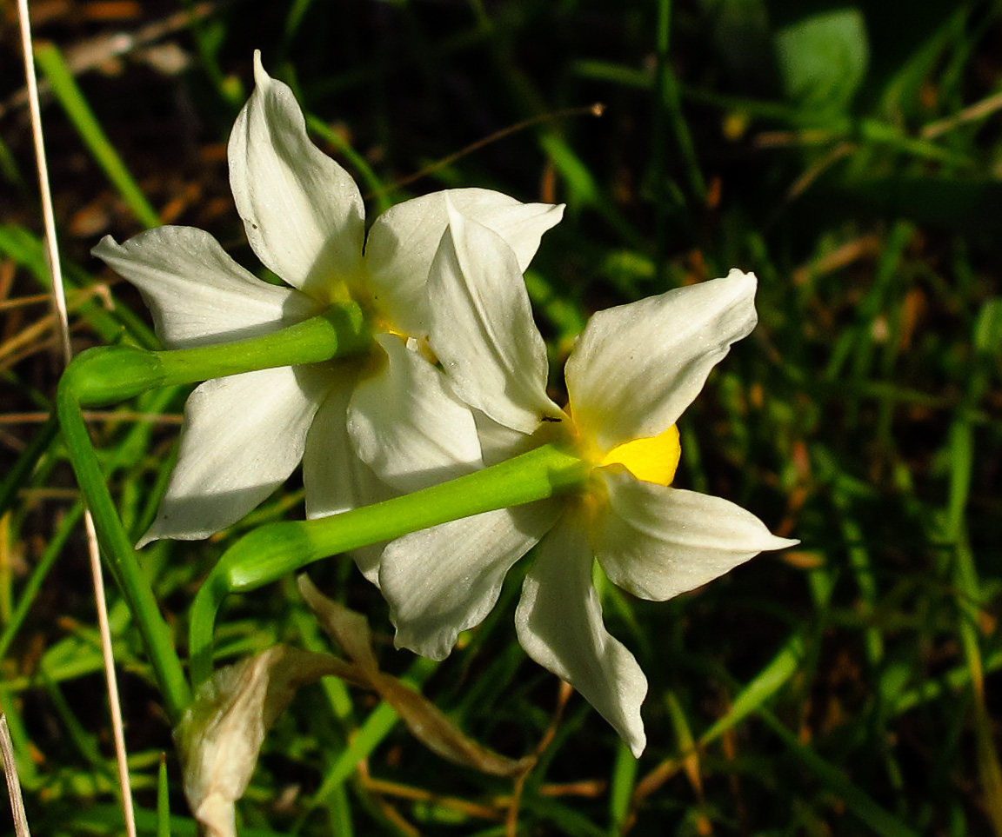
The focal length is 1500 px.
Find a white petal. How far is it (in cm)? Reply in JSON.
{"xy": [292, 195], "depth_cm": 11.8}
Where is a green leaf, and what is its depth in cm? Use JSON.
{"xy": [824, 60], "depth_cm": 17.8}
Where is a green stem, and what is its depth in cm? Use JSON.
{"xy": [373, 528], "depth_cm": 10.1}
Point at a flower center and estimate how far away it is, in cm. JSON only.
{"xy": [648, 456], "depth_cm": 11.6}
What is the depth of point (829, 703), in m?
0.166
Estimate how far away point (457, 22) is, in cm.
22.4
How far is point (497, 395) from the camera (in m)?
0.110
